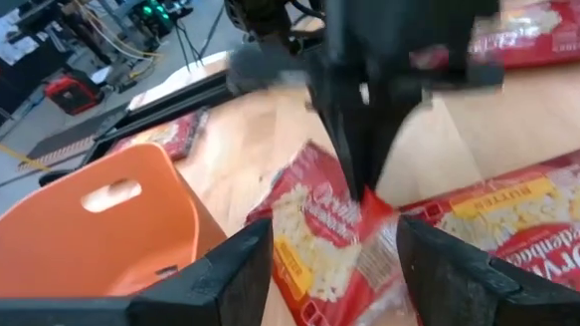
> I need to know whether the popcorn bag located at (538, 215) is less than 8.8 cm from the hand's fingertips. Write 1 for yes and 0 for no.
0
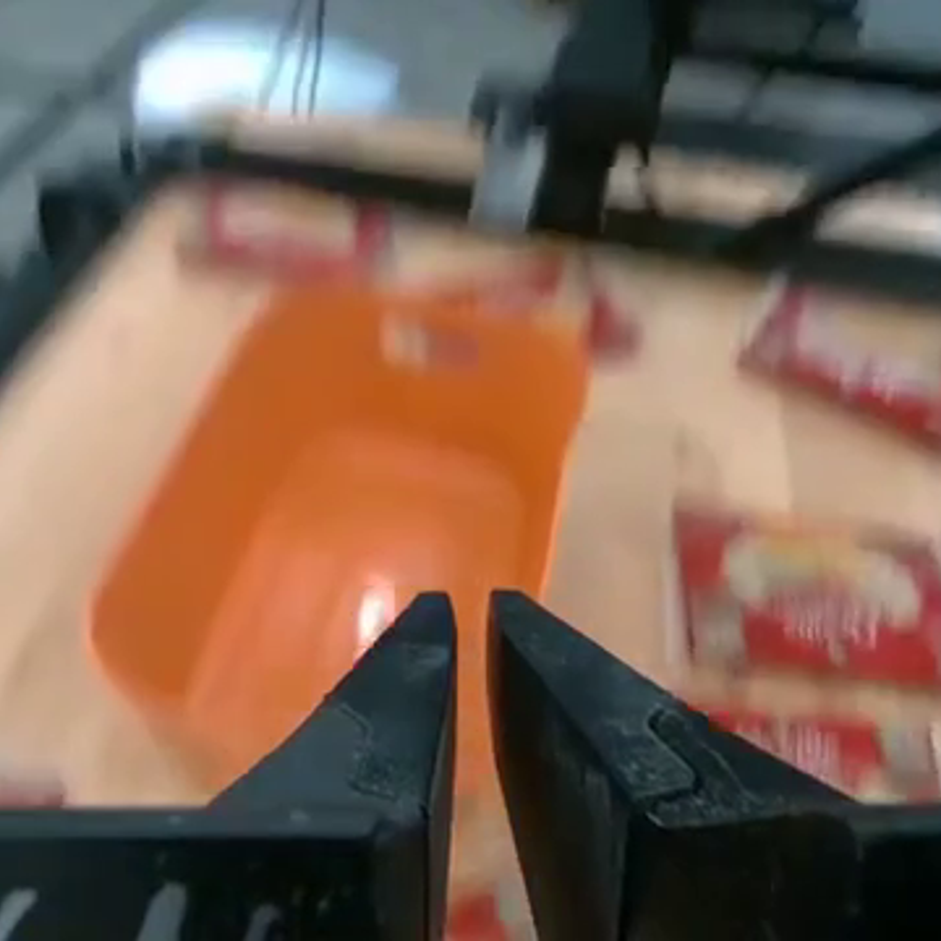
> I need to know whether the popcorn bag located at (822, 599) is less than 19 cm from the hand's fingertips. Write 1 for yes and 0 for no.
0
